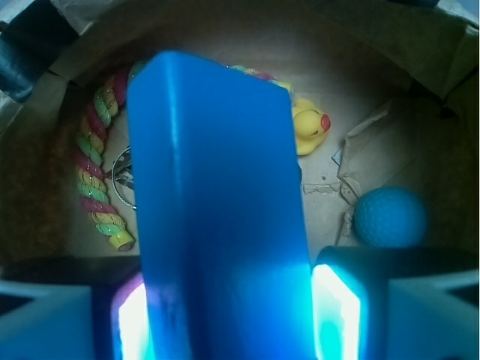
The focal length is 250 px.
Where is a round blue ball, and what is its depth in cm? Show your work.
Position in the image: (391, 217)
Edges: (353, 217), (426, 217)
Size in pixels = 426 − 353 = 73 px
Actual size ≈ 4.0 cm
Depth = focal length × actual size / size in pixels = 250 × 4.0 / 73 = 13.7 cm
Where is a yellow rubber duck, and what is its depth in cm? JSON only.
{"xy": [308, 127], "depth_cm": 14.1}
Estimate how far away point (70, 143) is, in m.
0.171
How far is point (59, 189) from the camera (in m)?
0.172
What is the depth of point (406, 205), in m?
0.135
